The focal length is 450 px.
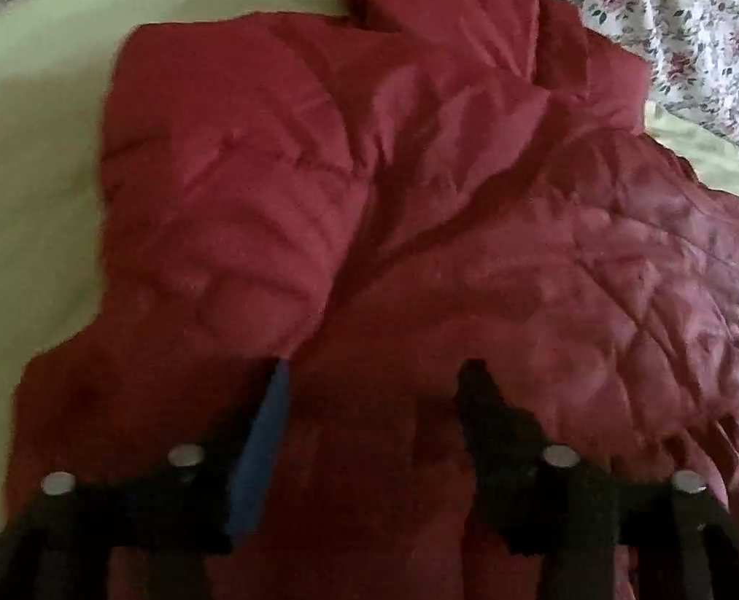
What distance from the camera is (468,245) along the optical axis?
153 mm

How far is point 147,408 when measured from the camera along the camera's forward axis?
0.11 m

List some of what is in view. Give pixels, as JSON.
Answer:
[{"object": "red jacket", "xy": [395, 215]}]

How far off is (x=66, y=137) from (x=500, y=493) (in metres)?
0.26

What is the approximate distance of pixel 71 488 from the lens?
0.216 feet

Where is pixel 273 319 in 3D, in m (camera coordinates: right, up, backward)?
(-0.028, -0.006, -0.131)

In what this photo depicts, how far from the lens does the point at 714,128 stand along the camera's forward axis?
0.44 m

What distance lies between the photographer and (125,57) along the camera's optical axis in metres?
0.16

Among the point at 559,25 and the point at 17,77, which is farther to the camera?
the point at 559,25

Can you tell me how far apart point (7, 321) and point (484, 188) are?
0.690ft

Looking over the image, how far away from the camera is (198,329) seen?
124 millimetres

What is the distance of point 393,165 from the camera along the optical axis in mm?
163

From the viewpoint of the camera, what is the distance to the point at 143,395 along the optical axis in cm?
11.2

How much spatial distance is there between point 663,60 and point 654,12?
0.07 meters

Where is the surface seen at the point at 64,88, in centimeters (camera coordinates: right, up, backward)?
(-18.6, 12.2, -20.3)

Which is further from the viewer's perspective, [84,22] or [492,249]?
[84,22]

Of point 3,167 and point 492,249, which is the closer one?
point 492,249

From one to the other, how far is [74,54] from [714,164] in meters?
0.64
